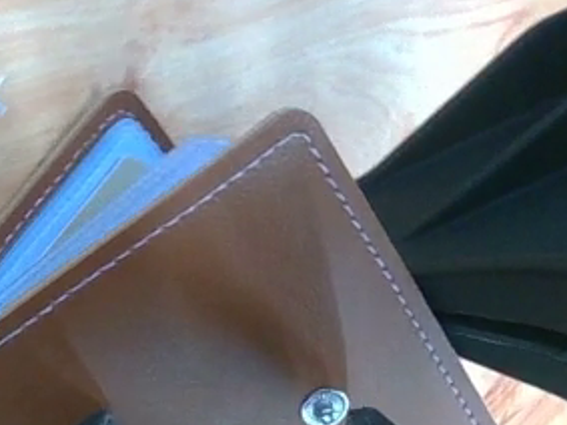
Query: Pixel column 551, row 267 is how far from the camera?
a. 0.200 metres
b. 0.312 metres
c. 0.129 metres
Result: c
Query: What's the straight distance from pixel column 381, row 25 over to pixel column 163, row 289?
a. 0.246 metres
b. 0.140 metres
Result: b
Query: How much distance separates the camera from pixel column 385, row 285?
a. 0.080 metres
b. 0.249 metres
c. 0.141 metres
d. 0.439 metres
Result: c
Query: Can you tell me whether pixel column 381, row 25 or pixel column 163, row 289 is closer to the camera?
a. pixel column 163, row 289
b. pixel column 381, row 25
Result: a
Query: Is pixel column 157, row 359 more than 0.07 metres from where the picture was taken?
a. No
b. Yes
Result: b
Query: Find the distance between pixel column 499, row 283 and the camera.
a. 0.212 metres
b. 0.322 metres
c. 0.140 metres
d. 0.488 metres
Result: c
